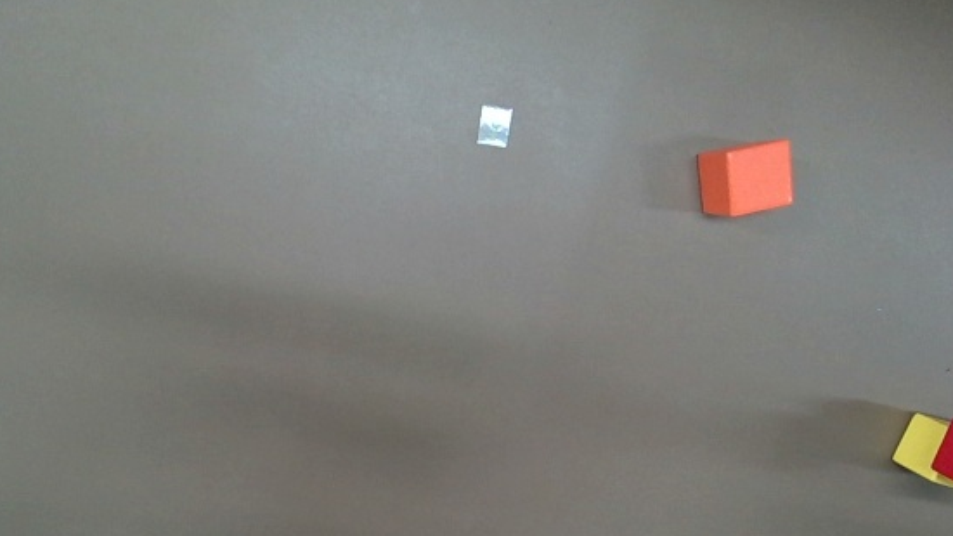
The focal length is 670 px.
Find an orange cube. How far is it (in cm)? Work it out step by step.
Position in the image: (745, 177)
Endpoints: (741, 146), (751, 213)
Span in the image = sqrt((751 - 741)^2 + (213 - 146)^2) = 68 px
True span: about 5.1 cm
Depth = focal length * true span / span in the image = 670 * 5.1 / 68 = 50.2 cm
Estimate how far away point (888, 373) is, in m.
0.602
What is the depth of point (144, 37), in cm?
50.2
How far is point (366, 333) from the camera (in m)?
0.569
